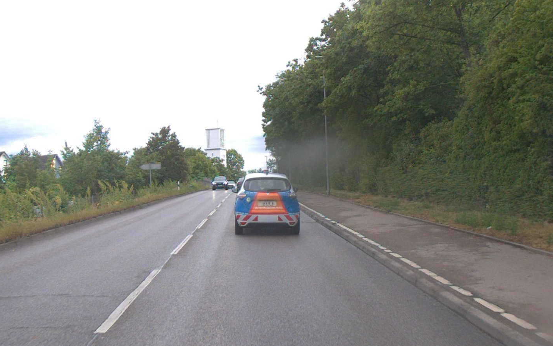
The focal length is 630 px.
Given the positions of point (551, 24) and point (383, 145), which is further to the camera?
point (383, 145)

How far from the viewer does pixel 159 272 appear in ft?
32.6

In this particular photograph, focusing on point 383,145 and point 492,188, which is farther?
point 383,145

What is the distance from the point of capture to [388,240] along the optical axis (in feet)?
43.7

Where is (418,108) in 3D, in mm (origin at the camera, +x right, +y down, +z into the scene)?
(5735, -2478, 25519)

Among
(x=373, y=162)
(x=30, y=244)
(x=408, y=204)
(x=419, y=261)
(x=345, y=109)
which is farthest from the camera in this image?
(x=345, y=109)

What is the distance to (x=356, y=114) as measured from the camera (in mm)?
38993

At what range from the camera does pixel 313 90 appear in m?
49.3

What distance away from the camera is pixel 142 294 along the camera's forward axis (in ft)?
26.7

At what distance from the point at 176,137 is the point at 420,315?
5952 cm

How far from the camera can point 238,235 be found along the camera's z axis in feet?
52.0

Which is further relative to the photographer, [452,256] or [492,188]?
[492,188]

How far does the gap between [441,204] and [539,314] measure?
1512 cm

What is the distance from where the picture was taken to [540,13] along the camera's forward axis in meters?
15.4

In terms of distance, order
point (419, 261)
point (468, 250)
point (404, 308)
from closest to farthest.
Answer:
point (404, 308), point (419, 261), point (468, 250)

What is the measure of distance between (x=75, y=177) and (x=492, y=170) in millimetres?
41355

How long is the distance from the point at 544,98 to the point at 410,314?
8889mm

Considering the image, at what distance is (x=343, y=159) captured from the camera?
4254cm

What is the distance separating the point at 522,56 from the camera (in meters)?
15.0

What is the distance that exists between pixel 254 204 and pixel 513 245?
6163mm

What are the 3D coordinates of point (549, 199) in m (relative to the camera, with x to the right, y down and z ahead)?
(6.13, 0.57, 14.27)

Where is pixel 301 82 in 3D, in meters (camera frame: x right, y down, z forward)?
(2.02, -7.04, 51.64)

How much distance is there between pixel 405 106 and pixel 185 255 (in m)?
16.2
